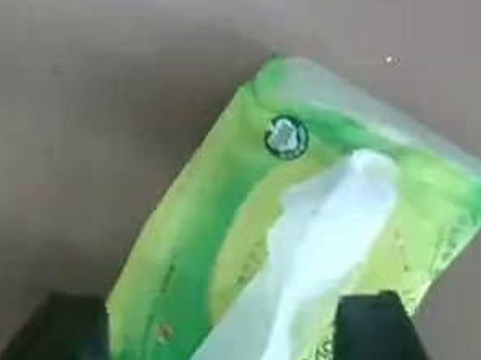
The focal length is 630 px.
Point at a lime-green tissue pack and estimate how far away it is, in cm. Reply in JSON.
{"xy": [302, 252], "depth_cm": 19.9}
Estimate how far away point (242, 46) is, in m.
0.257
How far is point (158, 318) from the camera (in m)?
0.215
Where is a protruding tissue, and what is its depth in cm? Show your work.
Location: (292, 283)
Edge pixels: (239, 294), (316, 341)
Span in the image = √((316 − 239)² + (341 − 294)²) = 90 px
Actual span ≈ 2.9 cm
Distance = focal length × actual span / span in the image = 630 × 2.9 / 90 = 20.3 cm
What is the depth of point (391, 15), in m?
0.260
